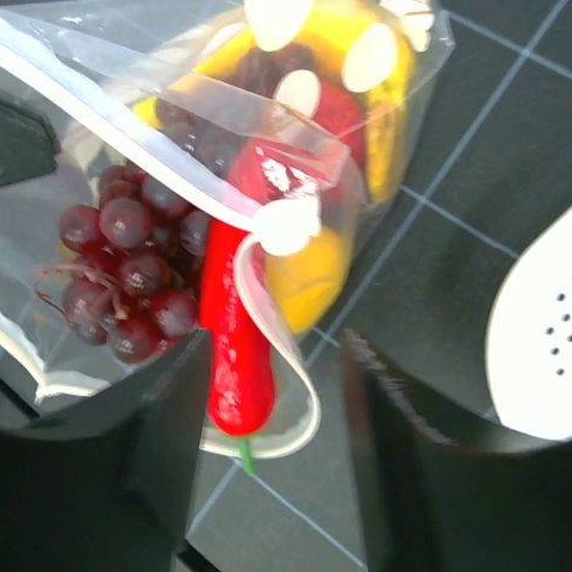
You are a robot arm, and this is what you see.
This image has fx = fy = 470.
<question>Tapping the purple grapes at 126,274 on its right edge sends it which way, toward the centre or away from the centre of the image?</question>
<answer>Away from the centre</answer>
<question>If the camera image were flipped horizontally, on which side of the red chili at 237,334 would the purple grapes at 126,274 appear, left or right?</question>
<answer>Right</answer>
